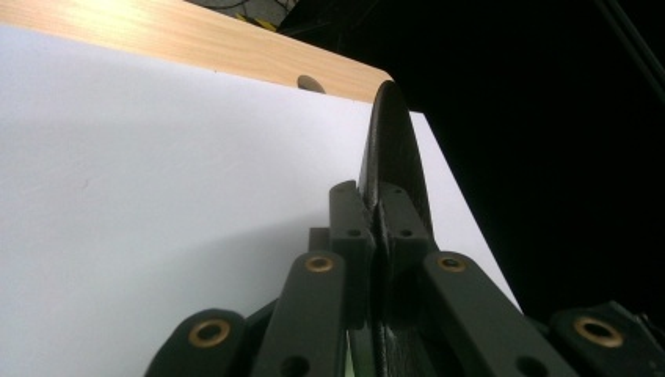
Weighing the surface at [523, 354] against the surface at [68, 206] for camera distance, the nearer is the surface at [523, 354].
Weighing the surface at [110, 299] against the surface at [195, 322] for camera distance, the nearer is the surface at [195, 322].
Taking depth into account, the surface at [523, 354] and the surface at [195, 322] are 5.3 cm apart.
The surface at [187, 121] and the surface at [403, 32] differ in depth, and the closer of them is the surface at [187, 121].
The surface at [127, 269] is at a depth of 18.8 cm.
